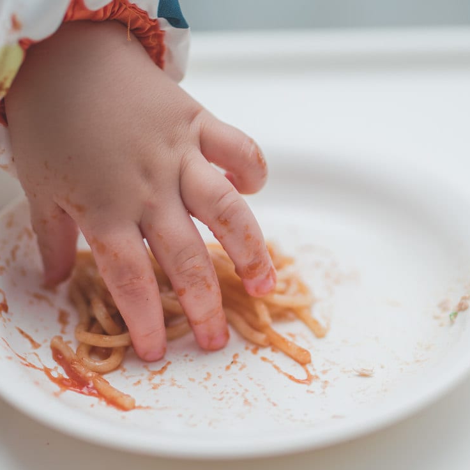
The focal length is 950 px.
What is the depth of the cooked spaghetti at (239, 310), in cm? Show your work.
Edges: (69, 348), (325, 336)
True span ≈ 8.3 cm
Apparent span = √((325 − 69)² + (348 − 336)²) = 256 px
Distance from the camera = focal length × true span ÷ apparent span = 950 × 8.3 ÷ 256 = 30.8 cm
